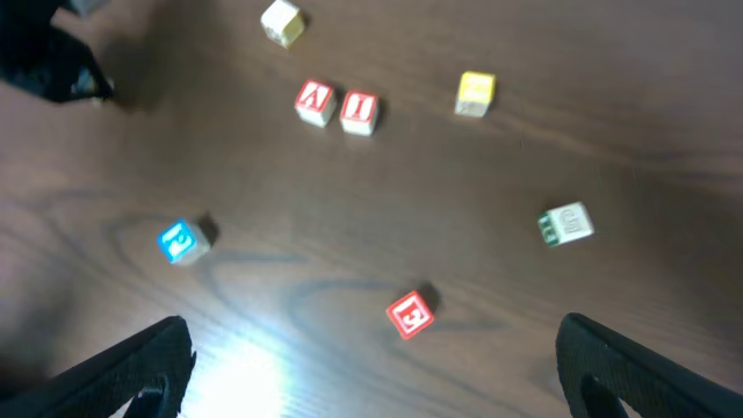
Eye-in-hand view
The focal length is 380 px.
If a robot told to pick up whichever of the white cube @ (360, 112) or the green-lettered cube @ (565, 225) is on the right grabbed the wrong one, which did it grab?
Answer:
the white cube
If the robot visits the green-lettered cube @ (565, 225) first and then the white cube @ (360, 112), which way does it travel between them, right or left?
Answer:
left
